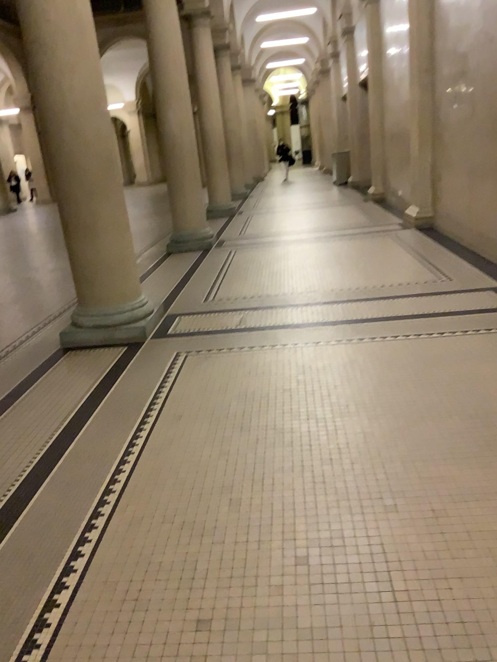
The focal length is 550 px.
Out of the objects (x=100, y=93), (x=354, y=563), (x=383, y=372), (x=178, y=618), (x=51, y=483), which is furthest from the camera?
(x=100, y=93)

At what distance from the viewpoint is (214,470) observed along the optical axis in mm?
2527

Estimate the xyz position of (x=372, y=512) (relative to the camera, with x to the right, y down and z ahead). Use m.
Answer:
(0.48, 0.73, 2.12)

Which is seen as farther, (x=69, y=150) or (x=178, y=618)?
(x=69, y=150)

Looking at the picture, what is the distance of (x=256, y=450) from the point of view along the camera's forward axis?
2666 millimetres

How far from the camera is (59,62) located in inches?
157

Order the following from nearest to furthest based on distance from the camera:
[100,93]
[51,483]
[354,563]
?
[354,563] < [51,483] < [100,93]

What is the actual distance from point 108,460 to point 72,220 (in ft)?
7.87

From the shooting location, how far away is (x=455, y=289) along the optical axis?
4852 millimetres

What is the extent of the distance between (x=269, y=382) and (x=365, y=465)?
1.08 metres

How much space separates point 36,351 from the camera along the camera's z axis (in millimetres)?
4410

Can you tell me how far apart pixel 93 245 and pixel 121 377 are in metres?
1.27

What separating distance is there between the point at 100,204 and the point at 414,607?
3603mm

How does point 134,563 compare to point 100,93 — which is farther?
point 100,93

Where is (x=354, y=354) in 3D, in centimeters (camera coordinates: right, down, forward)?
(72, 21, 371)

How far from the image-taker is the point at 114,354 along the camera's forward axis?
165 inches

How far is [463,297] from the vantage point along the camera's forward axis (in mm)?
4633

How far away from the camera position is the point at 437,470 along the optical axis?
2338mm

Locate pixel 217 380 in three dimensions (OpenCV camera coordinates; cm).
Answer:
(-19, 36, 351)

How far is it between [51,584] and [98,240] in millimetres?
2972

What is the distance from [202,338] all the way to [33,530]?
226cm

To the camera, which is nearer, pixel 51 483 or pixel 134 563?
pixel 134 563

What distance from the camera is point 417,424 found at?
8.96 feet
